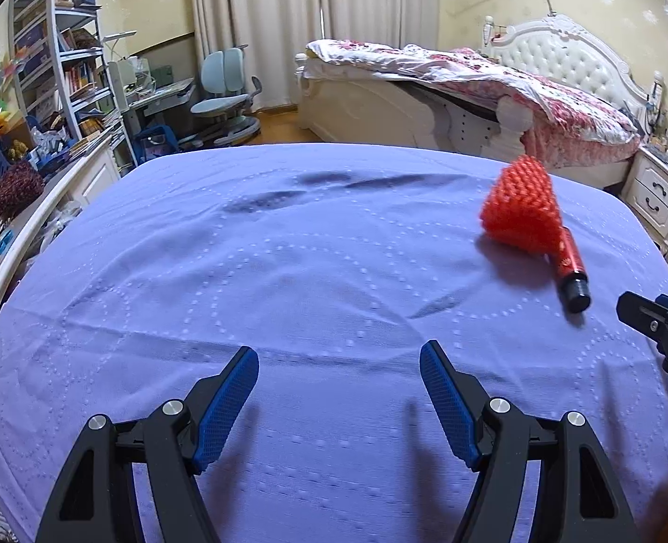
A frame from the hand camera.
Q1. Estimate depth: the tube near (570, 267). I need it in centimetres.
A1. Looks like 14.9 centimetres.

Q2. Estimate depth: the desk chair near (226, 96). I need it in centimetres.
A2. Looks like 191.4 centimetres.

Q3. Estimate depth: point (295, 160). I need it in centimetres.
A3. Looks like 29.7 centimetres.

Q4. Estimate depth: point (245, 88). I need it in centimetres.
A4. Looks like 193.5 centimetres.

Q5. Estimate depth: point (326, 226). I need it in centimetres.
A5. Looks like 21.5 centimetres.

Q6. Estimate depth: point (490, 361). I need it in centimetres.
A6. Looks like 13.1 centimetres.

